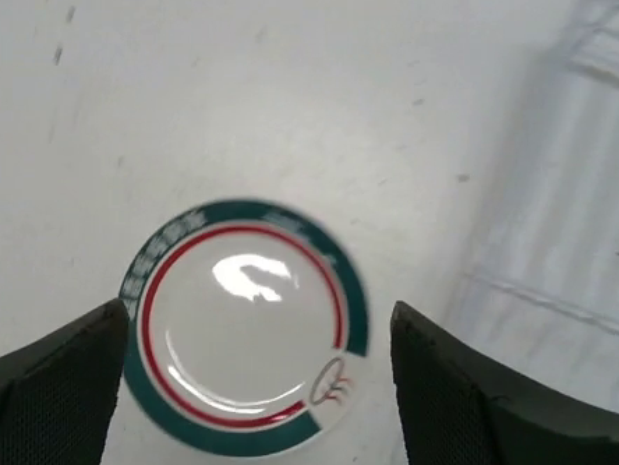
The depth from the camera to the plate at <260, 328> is 17.5 inches.
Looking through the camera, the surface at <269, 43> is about 18.5 inches away.
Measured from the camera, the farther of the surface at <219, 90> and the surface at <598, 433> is the surface at <219, 90>.
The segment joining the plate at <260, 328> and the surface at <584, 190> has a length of 11.5 inches.
